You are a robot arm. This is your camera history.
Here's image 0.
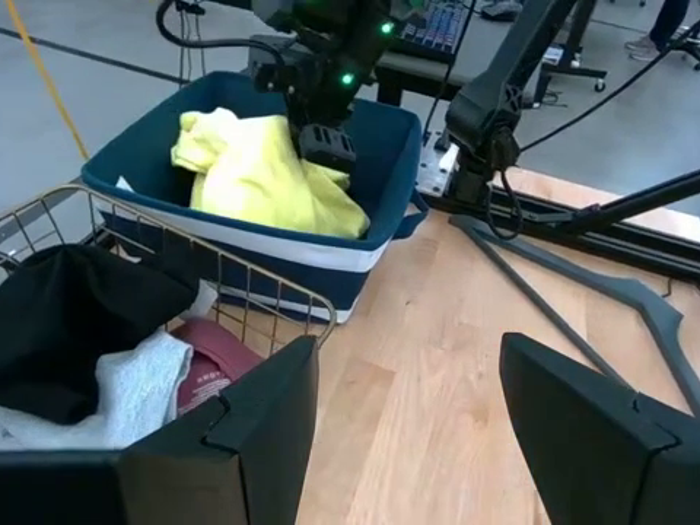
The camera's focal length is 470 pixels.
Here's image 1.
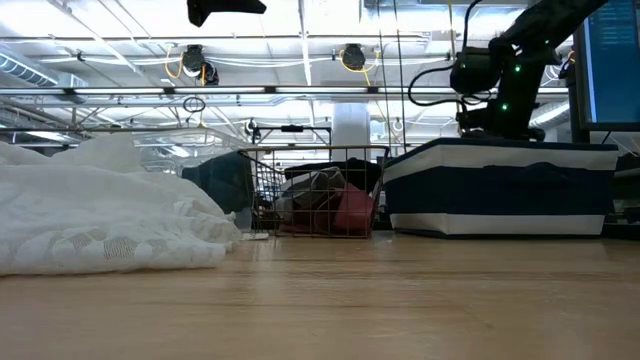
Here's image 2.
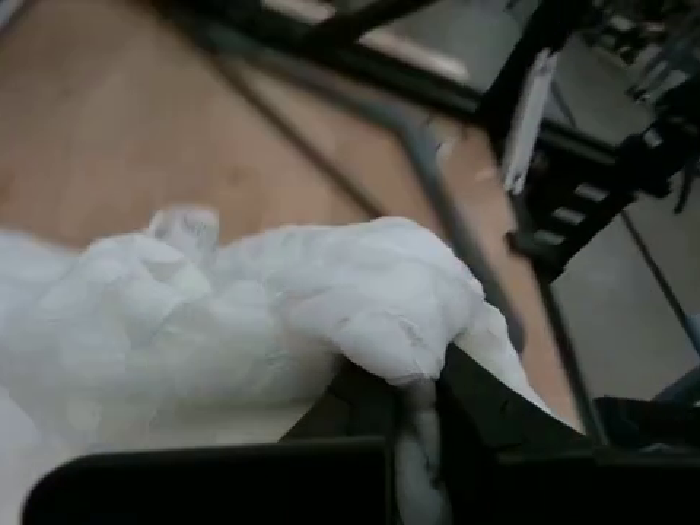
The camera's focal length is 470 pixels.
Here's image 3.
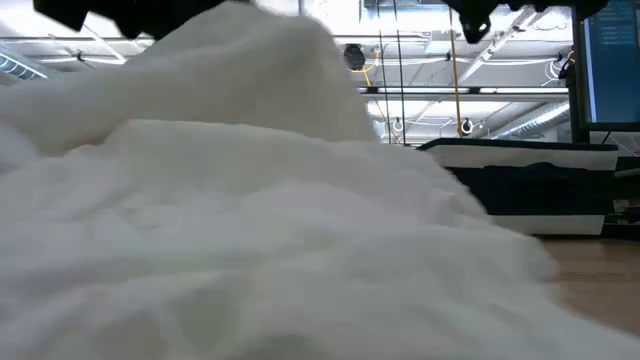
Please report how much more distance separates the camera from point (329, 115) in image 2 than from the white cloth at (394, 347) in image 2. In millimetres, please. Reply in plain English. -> Measured from the camera, point (329, 115) in image 2 sits behind the white cloth at (394, 347) in image 2 by 372 mm.
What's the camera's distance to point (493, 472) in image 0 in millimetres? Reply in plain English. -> The camera is separated from point (493, 472) in image 0 by 392 mm.
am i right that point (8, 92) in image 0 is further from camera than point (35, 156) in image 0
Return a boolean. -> true
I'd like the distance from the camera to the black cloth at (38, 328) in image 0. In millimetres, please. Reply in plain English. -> As far as I can tell, the black cloth at (38, 328) in image 0 is 304 mm from the camera.
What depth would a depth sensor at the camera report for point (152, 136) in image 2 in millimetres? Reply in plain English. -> In camera coordinates, point (152, 136) in image 2 has a depth of 346 mm.
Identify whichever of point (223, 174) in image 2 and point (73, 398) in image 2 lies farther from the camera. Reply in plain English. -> As for point (223, 174) in image 2 and point (73, 398) in image 2, the farther away is point (223, 174) in image 2.
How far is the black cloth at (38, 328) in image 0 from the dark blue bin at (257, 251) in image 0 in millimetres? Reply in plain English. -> From the black cloth at (38, 328) in image 0 to the dark blue bin at (257, 251) in image 0 it is 167 mm.
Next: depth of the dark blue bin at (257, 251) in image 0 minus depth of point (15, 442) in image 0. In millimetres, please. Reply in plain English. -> Measured from the camera, the dark blue bin at (257, 251) in image 0 sits behind point (15, 442) in image 0 by 99 mm.
